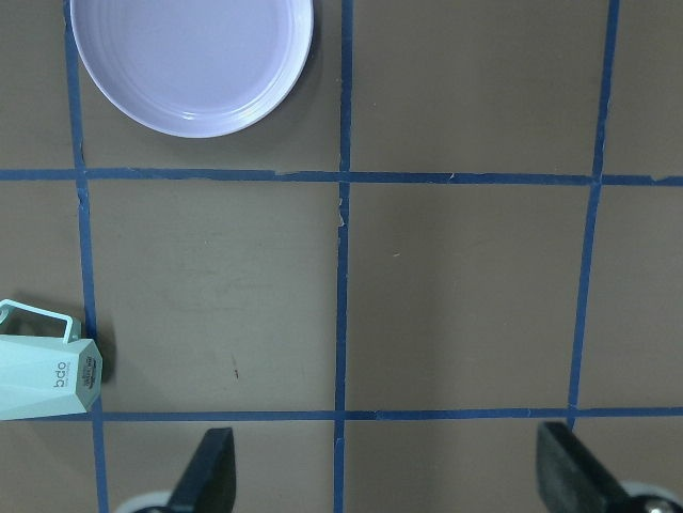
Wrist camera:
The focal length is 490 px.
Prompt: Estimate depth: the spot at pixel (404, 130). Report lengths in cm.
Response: 45.9 cm

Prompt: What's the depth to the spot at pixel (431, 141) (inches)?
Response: 18.2 in

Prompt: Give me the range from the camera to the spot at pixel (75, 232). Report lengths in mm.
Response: 462 mm

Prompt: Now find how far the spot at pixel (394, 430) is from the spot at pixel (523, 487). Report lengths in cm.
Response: 15.6 cm

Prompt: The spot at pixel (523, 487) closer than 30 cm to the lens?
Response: no

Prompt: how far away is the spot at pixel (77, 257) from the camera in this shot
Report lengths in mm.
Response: 466 mm

